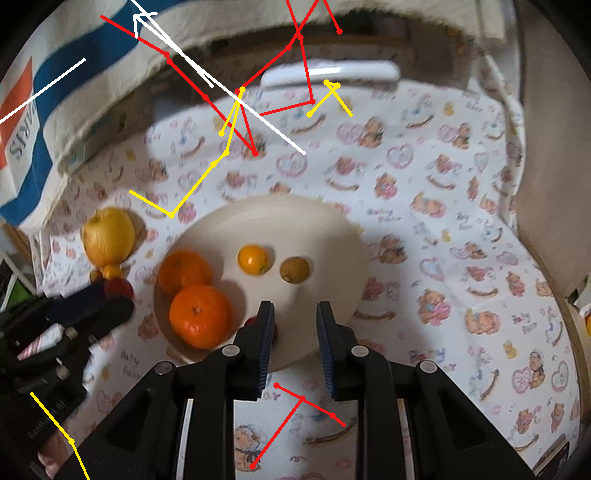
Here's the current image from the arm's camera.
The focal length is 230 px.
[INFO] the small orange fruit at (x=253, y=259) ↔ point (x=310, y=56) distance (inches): 11.7
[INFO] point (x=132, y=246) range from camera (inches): 10.4
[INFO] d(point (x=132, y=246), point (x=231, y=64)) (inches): 12.1
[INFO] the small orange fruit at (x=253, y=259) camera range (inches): 7.4
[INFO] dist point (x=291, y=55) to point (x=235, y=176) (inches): 8.1
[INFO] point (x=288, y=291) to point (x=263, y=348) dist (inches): 4.2
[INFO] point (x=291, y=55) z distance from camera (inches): 9.5
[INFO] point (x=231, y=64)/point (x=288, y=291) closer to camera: point (x=288, y=291)
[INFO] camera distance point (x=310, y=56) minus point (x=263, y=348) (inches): 6.1
